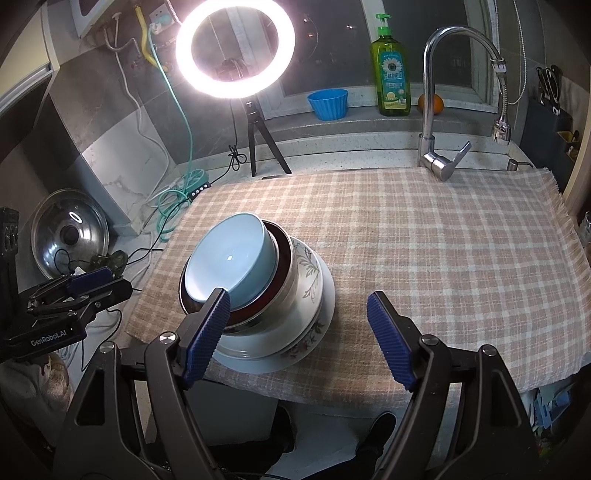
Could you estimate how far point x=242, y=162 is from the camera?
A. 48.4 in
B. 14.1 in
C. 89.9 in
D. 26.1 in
D. 26.1 in
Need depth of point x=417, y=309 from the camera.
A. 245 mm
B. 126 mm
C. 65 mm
A. 245 mm
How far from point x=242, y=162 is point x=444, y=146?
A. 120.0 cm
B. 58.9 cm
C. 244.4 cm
B. 58.9 cm
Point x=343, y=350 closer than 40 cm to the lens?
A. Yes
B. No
A. Yes
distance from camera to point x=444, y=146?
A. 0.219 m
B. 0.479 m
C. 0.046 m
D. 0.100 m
B. 0.479 m
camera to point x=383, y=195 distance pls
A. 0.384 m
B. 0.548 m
A. 0.384 m
